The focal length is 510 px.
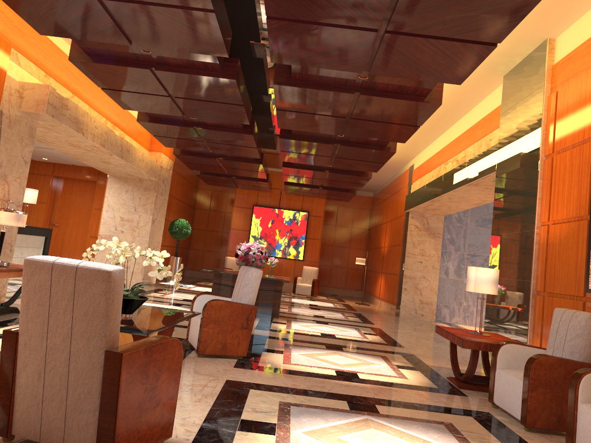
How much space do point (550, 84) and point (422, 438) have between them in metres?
4.67

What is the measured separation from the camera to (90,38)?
18.9ft

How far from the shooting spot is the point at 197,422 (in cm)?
326

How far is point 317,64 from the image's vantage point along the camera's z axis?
5.71 metres

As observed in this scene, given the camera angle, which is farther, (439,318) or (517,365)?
(439,318)

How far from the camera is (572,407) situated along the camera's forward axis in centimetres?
356

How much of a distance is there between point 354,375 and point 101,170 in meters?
9.56

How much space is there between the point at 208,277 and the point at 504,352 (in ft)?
53.6

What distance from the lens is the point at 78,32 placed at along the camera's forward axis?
18.4 ft

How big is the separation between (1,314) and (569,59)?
24.4ft

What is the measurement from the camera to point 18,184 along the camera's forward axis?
7487mm

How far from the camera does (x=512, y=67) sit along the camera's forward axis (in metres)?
7.26

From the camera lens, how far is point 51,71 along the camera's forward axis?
315 inches

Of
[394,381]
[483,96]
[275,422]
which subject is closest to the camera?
[275,422]

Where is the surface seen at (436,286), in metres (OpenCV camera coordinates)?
(3.62, 2.19, 13.12)

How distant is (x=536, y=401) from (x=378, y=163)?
22.8 ft

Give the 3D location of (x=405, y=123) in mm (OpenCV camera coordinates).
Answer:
(1616, -1137, 7518)

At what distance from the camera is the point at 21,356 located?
2560 millimetres

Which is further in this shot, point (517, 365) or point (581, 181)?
point (581, 181)

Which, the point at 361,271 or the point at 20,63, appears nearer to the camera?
the point at 20,63

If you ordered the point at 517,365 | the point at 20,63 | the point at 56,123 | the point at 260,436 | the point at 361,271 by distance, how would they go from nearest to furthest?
1. the point at 260,436
2. the point at 517,365
3. the point at 20,63
4. the point at 56,123
5. the point at 361,271

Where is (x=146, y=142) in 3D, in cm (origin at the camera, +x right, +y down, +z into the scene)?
(-383, -150, 1314)

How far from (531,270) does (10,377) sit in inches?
213
